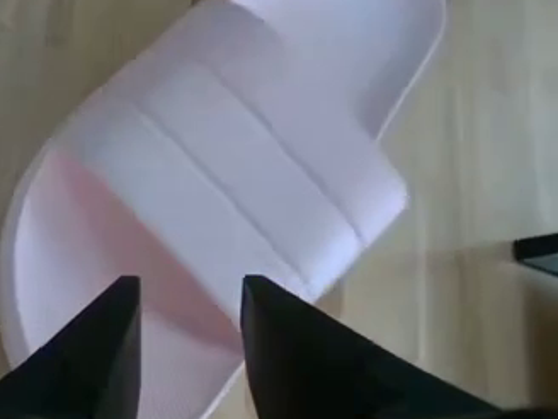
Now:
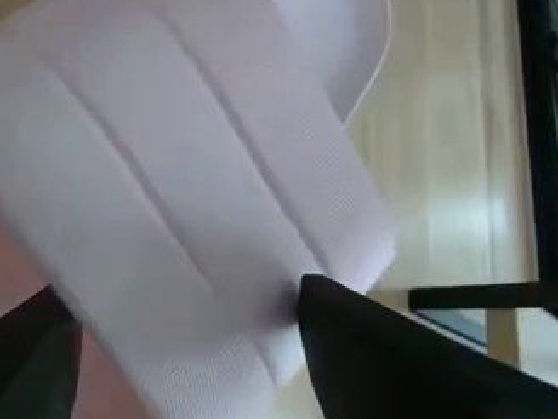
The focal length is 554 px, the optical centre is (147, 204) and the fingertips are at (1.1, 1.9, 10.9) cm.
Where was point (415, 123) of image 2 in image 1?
[517, 88]
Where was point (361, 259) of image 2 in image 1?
[373, 202]
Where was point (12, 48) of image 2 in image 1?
[118, 100]
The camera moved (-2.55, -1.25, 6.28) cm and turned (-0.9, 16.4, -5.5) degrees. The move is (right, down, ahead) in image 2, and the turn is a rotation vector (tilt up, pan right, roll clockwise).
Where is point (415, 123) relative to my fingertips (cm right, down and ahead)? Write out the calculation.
Match in image 1: (517, 88)
Lens distortion: small
Without the rotation = (517, 88) rotated by (0.9, -16.4, 5.5) degrees = (329, 119)
Disparity in x = 329 - 415 = -86 px
Pixels from centre = 329 - 147 = 182 px
Depth = (focal length * move right - pixels from centre * move ahead) / disparity = (554 * (-2.55) - 182 * 6.28) / (-86) = (-1412.7 - 1142.96) / (-86) = -2555.66 / (-86) = 29.7 cm
Right of the camera = (x - centre x) * depth / focal length = (415 - 147) * 29.7 / 554 = 14.4 cm
Down from the camera = (y - centre y) * depth / focal length = (123 - 204) * 29.7 / 554 = -4.3 cm
From the fingertips = (right, down, depth) - fingertips = (14.4, -4.3, 29.7) - (1.1, 1.9, 10.9) = (13.3, -6.2, 18.8) cm
If I closed now, would that point be between the fingertips? no
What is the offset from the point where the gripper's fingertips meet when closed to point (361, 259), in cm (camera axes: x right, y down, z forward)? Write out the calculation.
Match in image 1: (373, 202)
Lens distortion: small
Without the rotation = (373, 202) rotated by (0.9, -16.4, 5.5) degrees = (203, 207)
Disparity in x = 203 - 361 = -158 px
Pixels from centre = 203 - 147 = 56 px
Depth = (focal length * move right - pixels from centre * move ahead) / disparity = (554 * (-2.55) - 56 * 6.28) / (-158) = (-1412.7 - 351.68) / (-158) = -1764.38 / (-158) = 11.2 cm
Right of the camera = (x - centre x) * depth / focal length = (361 - 147) * 11.2 / 554 = 4.3 cm
Down from the camera = (y - centre y) * depth / focal length = (259 - 204) * 11.2 / 554 = 1.1 cm
From the fingertips = (right, down, depth) - fingertips = (4.3, 1.1, 11.2) - (1.1, 1.9, 10.9) = (3.2, -0.8, 0.3) cm
If I closed now, would that point be between the fingertips? maybe
